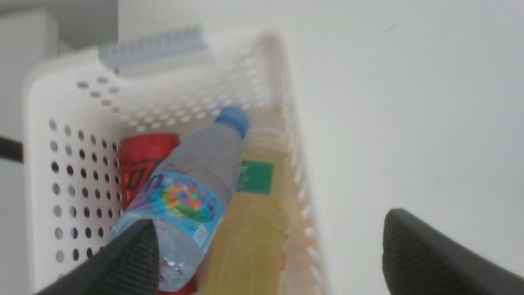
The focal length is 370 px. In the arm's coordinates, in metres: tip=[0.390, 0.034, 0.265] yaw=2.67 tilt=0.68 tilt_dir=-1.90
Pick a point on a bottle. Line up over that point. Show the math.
Bottle: at (186, 192)
Where the gripper would land: (301, 251)
Error right in the picture ≈ -0.072 m
Error up in the picture ≈ 0.040 m
Picture right, in the arm's axes = (cos(yaw), sin(yaw)) = (cos(2.67), sin(2.67)) = (-0.891, 0.454)
Picture up, in the arm's axes = (-sin(yaw), cos(yaw)) = (-0.454, -0.891)
Move = error right · picture right + error up · picture up = -0.072 · (-0.891, 0.454) + 0.040 · (-0.454, -0.891) = (0.046, -0.068) m
Target = tip + move = (0.390, 0.034) + (0.046, -0.068) = (0.436, -0.034) m
Length of the move = √(0.046² + (-0.068)²) = 0.082 m
Already lined up (within 0.02 m)? 0.082 ≥ 0.02, so no
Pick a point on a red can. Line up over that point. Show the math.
Red can: at (146, 148)
Where the gripper would land: (301, 251)
Error right in the picture ≈ -0.130 m
Error up in the picture ≈ 0.093 m
Picture right, in the arm's axes = (cos(yaw), sin(yaw)) = (cos(2.67), sin(2.67)) = (-0.891, 0.454)
Picture up, in the arm's axes = (-sin(yaw), cos(yaw)) = (-0.454, -0.891)
Move = error right · picture right + error up · picture up = -0.130 · (-0.891, 0.454) + 0.093 · (-0.454, -0.891) = (0.074, -0.142) m
Target = tip + move = (0.390, 0.034) + (0.074, -0.142) = (0.464, -0.108) m
Length of the move = √(0.074² + (-0.142)²) = 0.160 m
Already lined up (within 0.02 m)? 0.160 ≥ 0.02, so no
